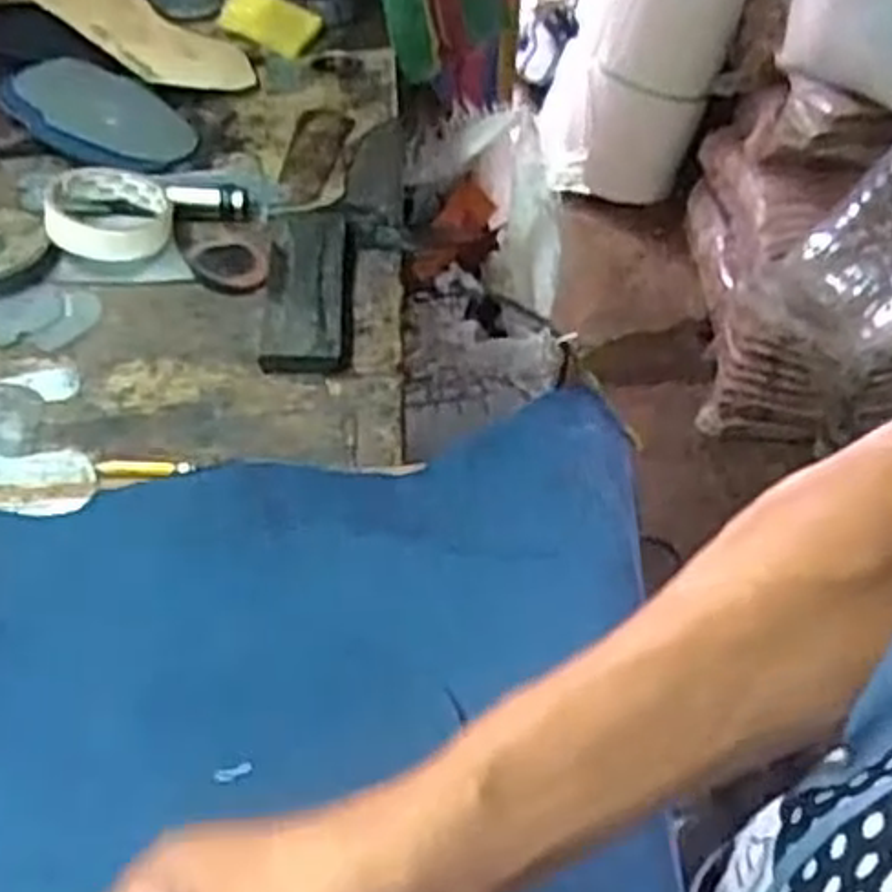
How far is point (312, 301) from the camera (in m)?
0.785
